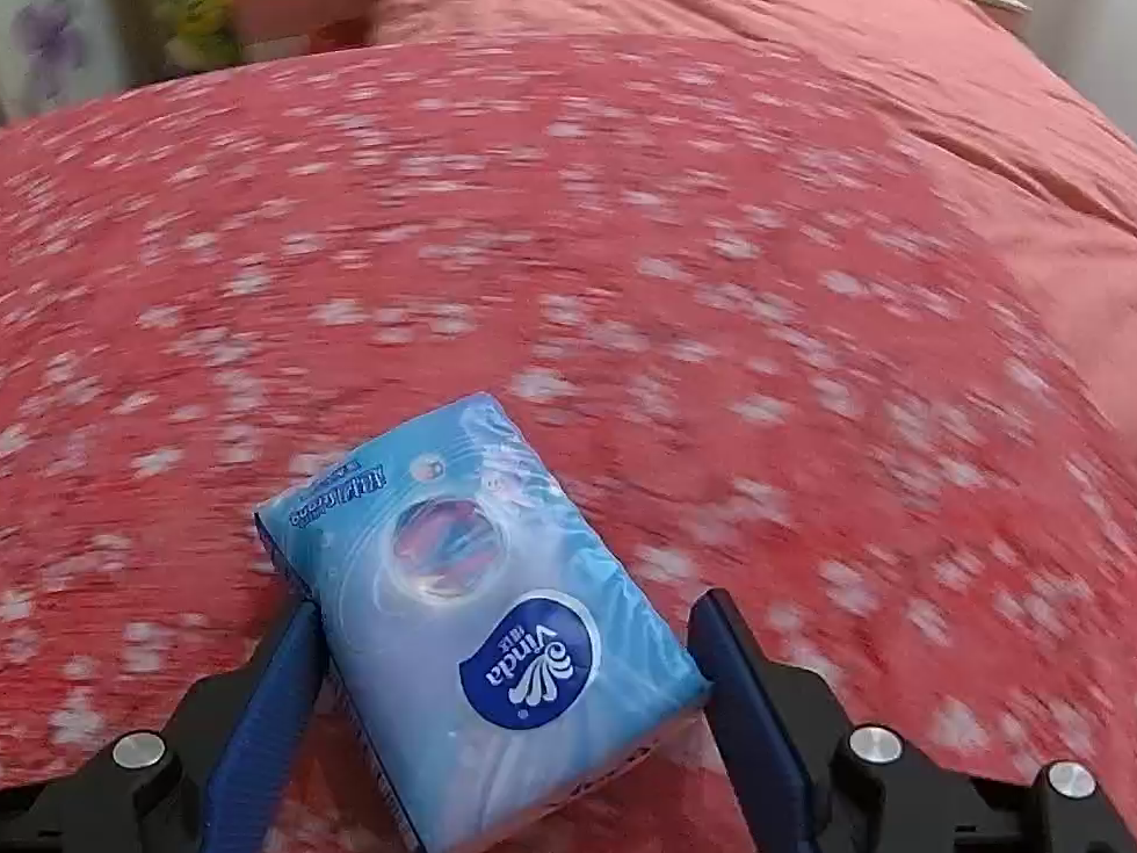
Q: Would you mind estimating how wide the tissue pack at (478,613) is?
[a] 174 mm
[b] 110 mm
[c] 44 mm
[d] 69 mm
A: c
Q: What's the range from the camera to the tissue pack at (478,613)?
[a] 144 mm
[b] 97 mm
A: b
